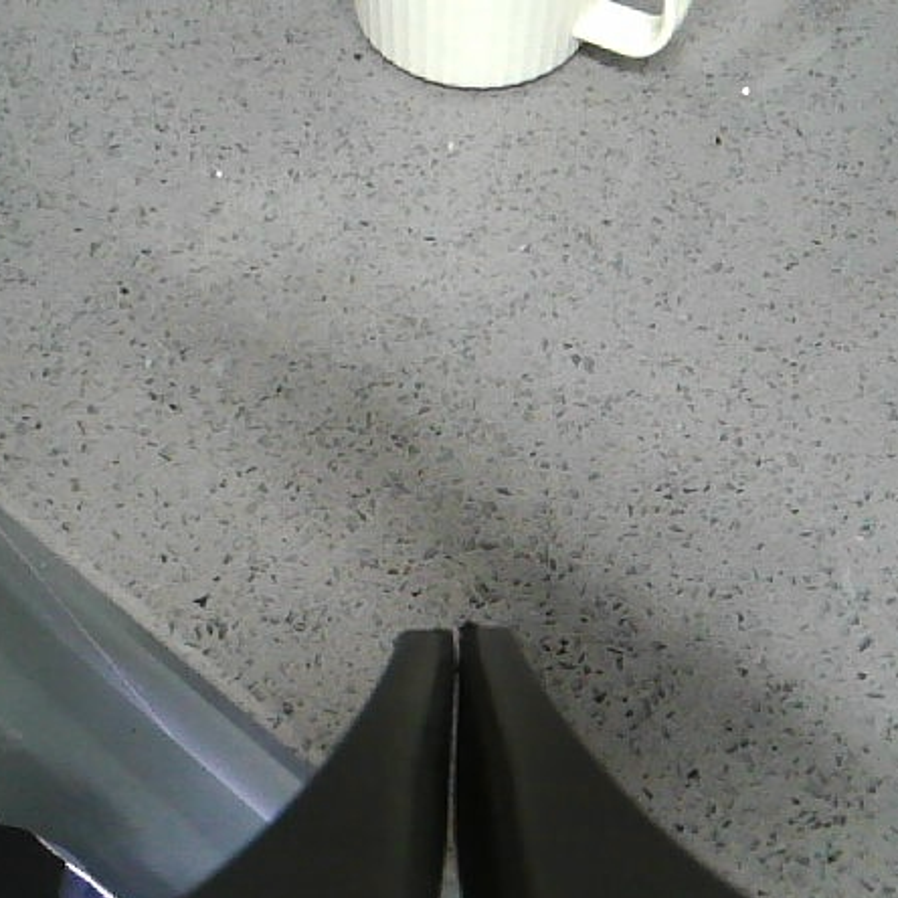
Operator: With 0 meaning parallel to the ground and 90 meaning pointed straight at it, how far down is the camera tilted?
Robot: roughly 61 deg
